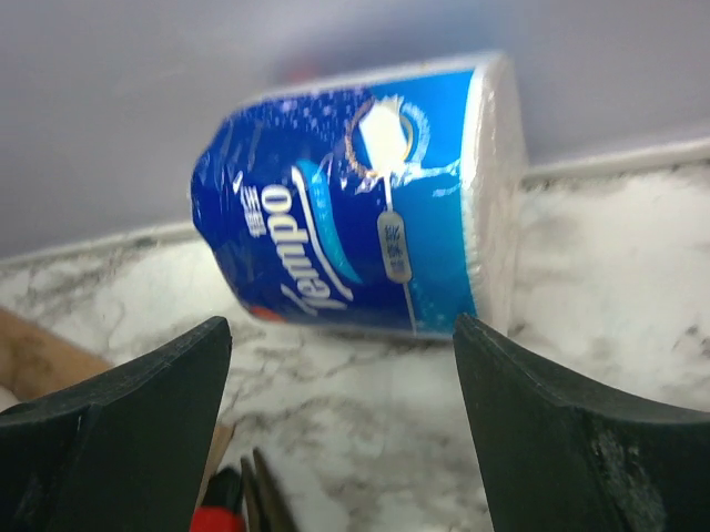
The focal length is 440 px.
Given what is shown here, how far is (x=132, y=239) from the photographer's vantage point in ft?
1.131

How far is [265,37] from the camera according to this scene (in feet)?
0.610

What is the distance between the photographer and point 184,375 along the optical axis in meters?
0.108

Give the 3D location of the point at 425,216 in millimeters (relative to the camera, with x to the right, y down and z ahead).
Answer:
(20, -15, 129)

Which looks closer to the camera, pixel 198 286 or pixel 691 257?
pixel 691 257

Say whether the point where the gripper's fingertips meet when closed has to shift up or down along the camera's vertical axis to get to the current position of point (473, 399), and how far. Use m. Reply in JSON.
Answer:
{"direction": "down", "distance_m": 0.018}

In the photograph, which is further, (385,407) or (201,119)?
(201,119)

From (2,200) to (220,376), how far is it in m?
0.316

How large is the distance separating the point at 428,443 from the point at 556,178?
0.149 meters

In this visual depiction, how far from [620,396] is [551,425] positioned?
1.6 centimetres

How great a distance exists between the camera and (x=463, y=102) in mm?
130

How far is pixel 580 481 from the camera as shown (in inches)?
2.51

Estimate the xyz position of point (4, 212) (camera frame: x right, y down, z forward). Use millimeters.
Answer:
(-287, -46, 350)

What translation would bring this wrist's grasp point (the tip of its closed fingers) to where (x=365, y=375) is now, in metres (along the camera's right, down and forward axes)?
(0.010, 0.035, 0.072)

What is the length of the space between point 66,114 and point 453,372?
254 mm

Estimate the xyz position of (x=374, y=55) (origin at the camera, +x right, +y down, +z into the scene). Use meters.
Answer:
(0.007, -0.092, 0.188)

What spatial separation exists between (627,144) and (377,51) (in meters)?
0.134

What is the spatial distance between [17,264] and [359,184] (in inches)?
15.96

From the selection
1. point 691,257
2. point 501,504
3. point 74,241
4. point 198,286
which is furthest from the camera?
point 74,241

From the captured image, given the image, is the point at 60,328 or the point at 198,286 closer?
the point at 198,286

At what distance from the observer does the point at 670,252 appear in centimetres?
19.2

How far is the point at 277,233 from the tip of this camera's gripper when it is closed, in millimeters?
38

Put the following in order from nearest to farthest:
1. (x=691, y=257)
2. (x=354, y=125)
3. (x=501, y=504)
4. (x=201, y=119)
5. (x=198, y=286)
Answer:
(x=501, y=504)
(x=354, y=125)
(x=691, y=257)
(x=201, y=119)
(x=198, y=286)

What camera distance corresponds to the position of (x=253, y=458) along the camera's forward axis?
22.3 centimetres

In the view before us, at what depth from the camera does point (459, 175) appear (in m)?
0.124

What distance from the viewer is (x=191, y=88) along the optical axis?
0.217 m

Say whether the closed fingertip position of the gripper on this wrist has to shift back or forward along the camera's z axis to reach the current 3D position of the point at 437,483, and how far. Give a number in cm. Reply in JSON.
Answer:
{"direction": "forward", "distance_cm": 3.8}
